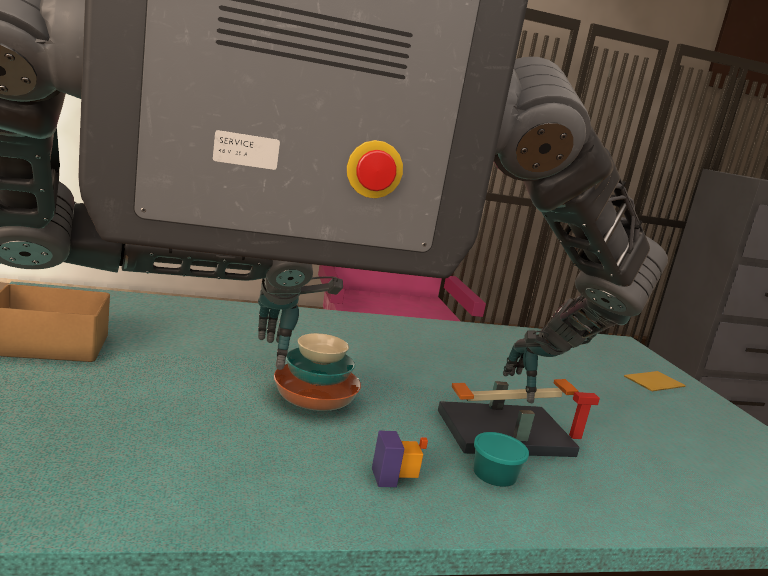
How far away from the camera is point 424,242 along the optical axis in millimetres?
560

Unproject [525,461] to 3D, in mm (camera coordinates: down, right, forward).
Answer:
(323, 264, 1191)

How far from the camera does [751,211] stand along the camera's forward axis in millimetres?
3051

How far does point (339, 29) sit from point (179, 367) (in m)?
1.110

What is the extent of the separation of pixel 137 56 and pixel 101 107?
4.6 cm

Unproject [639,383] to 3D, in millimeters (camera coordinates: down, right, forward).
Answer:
(274, 734, 1836)

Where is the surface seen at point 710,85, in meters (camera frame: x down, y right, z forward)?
(-1.294, 2.087, 4.084)

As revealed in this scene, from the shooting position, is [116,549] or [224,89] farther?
[116,549]

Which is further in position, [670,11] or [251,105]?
[670,11]

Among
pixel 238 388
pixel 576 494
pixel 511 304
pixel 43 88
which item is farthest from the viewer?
pixel 511 304

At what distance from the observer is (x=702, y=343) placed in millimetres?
3260

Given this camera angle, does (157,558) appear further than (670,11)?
No

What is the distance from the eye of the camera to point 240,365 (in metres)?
1.508

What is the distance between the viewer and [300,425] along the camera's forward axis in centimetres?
128.7

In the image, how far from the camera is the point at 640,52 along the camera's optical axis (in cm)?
394.5

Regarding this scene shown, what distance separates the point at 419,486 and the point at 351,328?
0.782 m

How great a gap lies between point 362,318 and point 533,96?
1.409 metres

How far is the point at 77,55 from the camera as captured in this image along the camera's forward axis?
0.524m

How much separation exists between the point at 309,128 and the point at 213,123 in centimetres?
7.4

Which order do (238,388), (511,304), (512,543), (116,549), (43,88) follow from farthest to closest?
(511,304)
(238,388)
(512,543)
(116,549)
(43,88)

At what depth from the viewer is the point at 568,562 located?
106.2cm

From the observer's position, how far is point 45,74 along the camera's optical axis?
1.771 ft

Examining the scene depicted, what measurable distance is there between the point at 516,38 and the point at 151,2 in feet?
0.929
